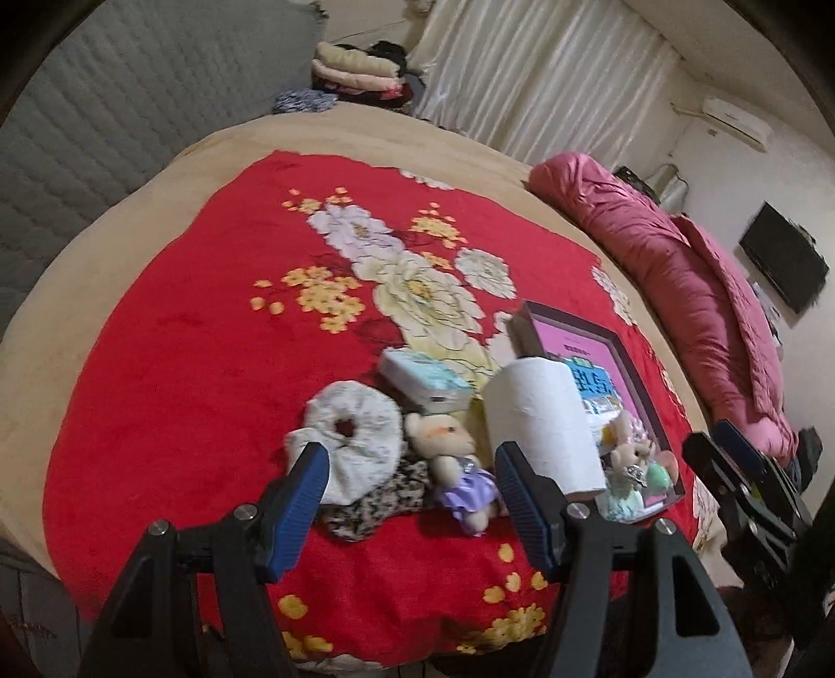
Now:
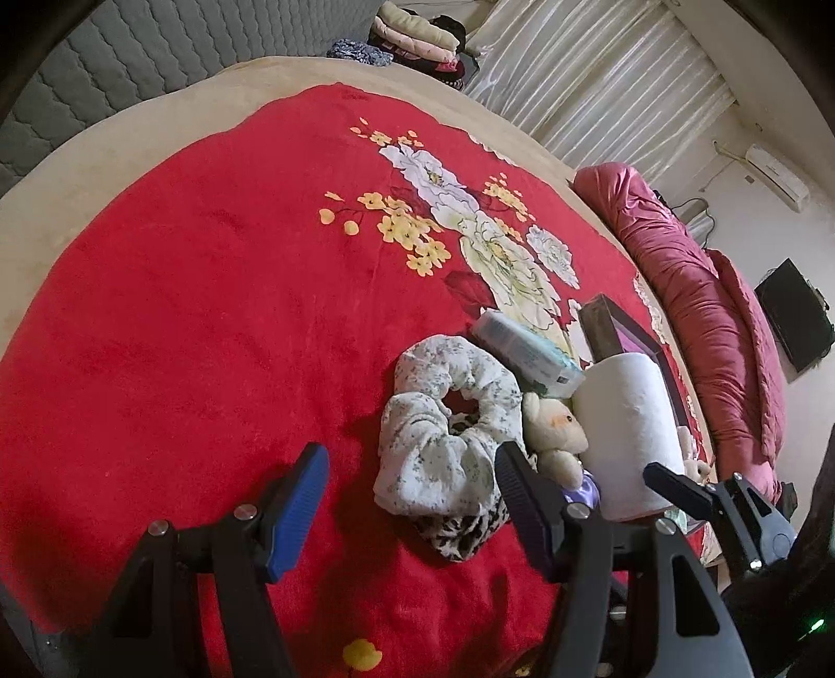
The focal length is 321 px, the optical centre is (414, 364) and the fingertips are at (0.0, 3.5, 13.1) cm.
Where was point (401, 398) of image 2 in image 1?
[294, 433]
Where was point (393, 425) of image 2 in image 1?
[289, 450]
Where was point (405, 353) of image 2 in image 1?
[310, 400]
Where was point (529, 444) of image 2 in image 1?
[417, 452]
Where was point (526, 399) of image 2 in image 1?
[406, 419]
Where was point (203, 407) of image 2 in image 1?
[182, 454]
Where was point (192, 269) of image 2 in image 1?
[165, 364]
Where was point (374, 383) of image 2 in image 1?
[291, 423]
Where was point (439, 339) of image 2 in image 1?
[334, 385]
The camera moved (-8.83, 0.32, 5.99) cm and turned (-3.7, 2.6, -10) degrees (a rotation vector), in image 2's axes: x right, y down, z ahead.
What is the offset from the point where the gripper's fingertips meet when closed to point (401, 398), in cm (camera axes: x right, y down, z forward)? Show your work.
Same point in image 1: (294, 433)
Lens distortion: too large to triangulate
Estimated depth ≈ 13.3 cm
Right of the camera = (x − centre x) × depth / focal length = (401 − 414) × 13.3 / 321 = -0.5 cm
Down from the camera = (y − centre y) × depth / focal length = (398 − 364) × 13.3 / 321 = 1.4 cm
Offset = (right, down, depth) − fingertips = (-0.5, 1.4, 13.3) − (0.0, 3.5, 13.1) = (-0.5, -2.1, 0.2) cm
Between the fingers? no
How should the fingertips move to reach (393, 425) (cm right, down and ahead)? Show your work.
Same point in image 1: (289, 450)
Lens distortion: too large to triangulate
Estimated depth ≈ 12.9 cm
Right of the camera = (x − centre x) × depth / focal length = (393 − 414) × 12.9 / 321 = -0.8 cm
Down from the camera = (y − centre y) × depth / focal length = (425 − 364) × 12.9 / 321 = 2.5 cm
Offset = (right, down, depth) − fingertips = (-0.8, 2.5, 12.9) − (0.0, 3.5, 13.1) = (-0.8, -1.0, -0.2) cm
Between the fingers? yes
